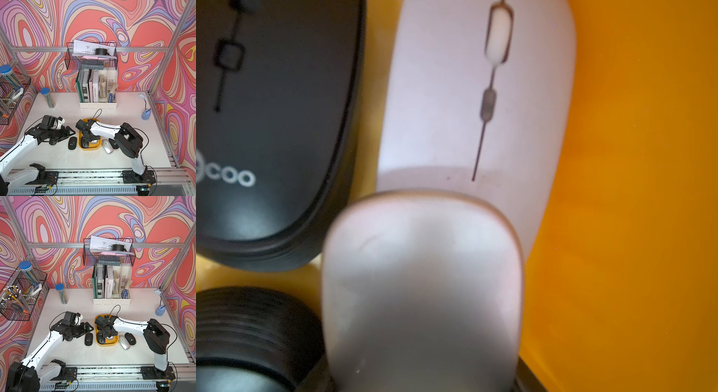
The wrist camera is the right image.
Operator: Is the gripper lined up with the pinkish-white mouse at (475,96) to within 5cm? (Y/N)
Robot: N.
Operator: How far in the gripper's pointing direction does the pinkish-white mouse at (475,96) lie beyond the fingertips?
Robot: It's 0.017m.
